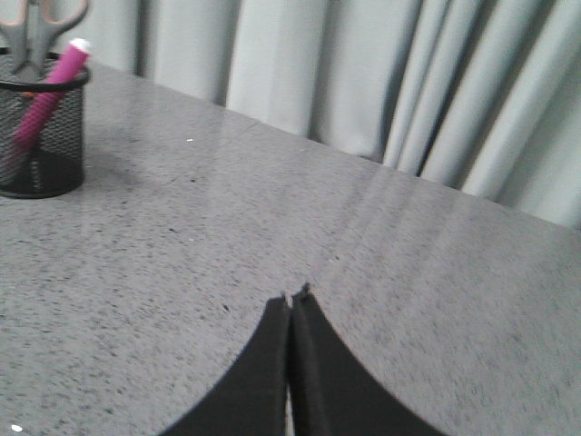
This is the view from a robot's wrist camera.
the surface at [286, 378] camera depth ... 3 in
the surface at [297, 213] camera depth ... 17 in
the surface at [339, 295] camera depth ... 14 in
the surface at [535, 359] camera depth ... 13 in
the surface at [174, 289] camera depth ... 12 in
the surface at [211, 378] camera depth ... 10 in
